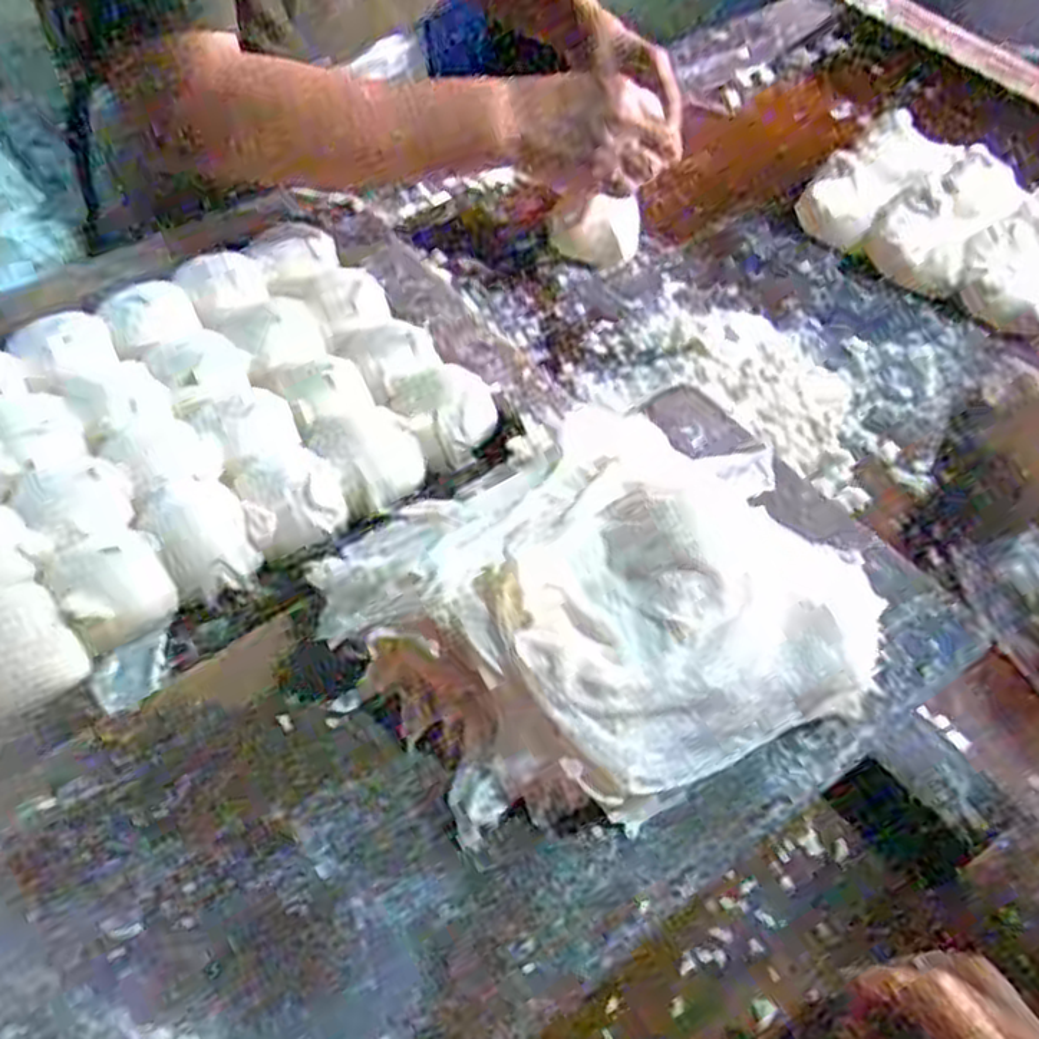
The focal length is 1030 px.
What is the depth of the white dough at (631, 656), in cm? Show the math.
Opposite edges: (450, 811), (869, 577)
Physical size ≈ 23.4 cm
Size in the image = √((869 − 450)² + (811 − 577)²) = 480 px
Distance from the camera = focal length × physical size / size in the image = 1030 × 23.4 / 480 = 50.2 cm
